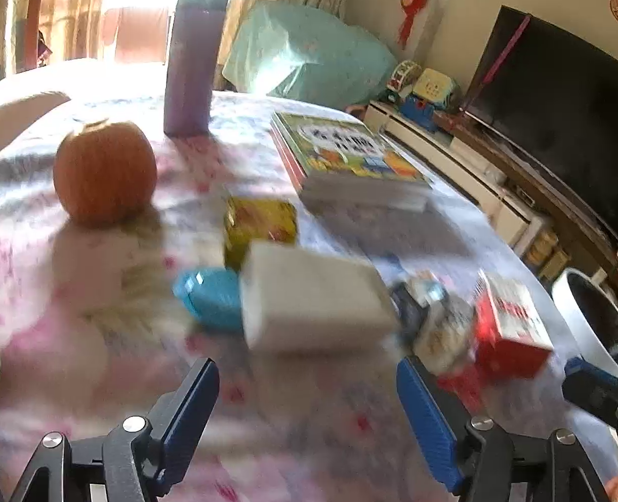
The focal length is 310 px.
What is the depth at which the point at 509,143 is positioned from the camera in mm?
1212

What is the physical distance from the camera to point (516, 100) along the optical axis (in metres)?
1.12

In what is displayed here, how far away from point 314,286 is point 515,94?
1537 millimetres

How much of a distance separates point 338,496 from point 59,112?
2.032ft

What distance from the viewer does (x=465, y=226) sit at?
0.36 m

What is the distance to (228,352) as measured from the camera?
0.550ft

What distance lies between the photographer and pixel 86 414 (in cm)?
11.7

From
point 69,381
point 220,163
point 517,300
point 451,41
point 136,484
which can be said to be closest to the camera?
point 136,484

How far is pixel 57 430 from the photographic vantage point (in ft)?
0.34

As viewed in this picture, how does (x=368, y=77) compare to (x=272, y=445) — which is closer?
(x=272, y=445)

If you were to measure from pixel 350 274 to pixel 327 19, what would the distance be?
2.17 m

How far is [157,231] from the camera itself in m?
0.23

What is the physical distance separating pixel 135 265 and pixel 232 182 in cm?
13.6

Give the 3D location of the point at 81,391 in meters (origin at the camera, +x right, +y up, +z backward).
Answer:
(-0.120, -0.071, -0.124)

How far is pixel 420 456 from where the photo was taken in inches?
5.72

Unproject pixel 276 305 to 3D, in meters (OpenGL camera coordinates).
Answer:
(-0.014, -0.023, -0.135)

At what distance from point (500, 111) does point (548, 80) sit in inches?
12.25

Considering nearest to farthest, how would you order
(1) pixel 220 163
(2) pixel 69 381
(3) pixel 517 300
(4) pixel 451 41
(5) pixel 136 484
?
(5) pixel 136 484 → (2) pixel 69 381 → (3) pixel 517 300 → (1) pixel 220 163 → (4) pixel 451 41

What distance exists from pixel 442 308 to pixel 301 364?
0.09 metres

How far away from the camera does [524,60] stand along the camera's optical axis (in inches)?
39.81

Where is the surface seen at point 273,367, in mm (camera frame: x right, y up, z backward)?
(-20, -64, -168)

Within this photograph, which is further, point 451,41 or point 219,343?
point 451,41

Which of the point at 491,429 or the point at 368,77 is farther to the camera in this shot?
the point at 368,77
